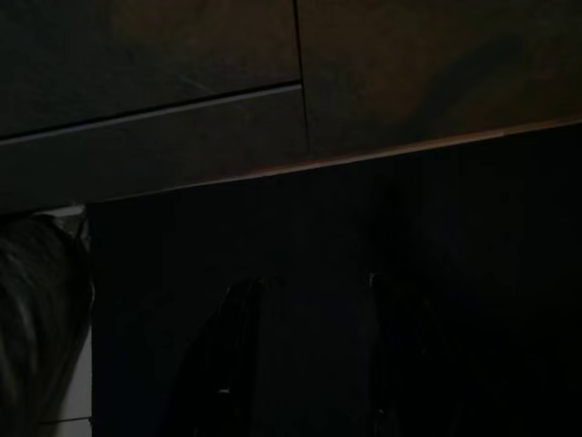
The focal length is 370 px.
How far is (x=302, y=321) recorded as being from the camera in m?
0.731

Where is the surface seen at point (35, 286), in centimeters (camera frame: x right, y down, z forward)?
(-46.7, 12.3, 65.8)

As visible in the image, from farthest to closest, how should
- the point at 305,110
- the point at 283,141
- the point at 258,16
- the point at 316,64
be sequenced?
the point at 283,141, the point at 305,110, the point at 316,64, the point at 258,16

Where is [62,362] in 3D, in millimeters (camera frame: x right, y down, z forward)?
(-447, 278, 704)

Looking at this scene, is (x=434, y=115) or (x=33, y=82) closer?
(x=33, y=82)

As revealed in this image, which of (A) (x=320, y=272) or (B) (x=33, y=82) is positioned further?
(A) (x=320, y=272)

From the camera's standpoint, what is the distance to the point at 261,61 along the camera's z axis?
34.8 cm

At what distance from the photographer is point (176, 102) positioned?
398 millimetres

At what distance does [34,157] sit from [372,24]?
0.441 m

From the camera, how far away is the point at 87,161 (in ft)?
1.683

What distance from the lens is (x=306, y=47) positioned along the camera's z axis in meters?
0.338

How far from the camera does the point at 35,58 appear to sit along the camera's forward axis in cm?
30.2

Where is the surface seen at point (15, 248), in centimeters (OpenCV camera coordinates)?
(-50.3, 5.6, 66.0)

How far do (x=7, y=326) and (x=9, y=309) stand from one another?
2.7cm

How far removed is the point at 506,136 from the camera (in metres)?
0.744

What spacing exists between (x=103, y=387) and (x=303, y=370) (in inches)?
16.24

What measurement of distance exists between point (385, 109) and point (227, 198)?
400 mm

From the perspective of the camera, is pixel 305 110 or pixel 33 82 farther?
pixel 305 110

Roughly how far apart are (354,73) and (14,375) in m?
0.706

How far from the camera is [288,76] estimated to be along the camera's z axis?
1.242 feet

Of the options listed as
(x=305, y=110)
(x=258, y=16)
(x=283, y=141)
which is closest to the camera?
(x=258, y=16)

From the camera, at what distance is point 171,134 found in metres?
0.467

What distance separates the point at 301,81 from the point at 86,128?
25.0cm
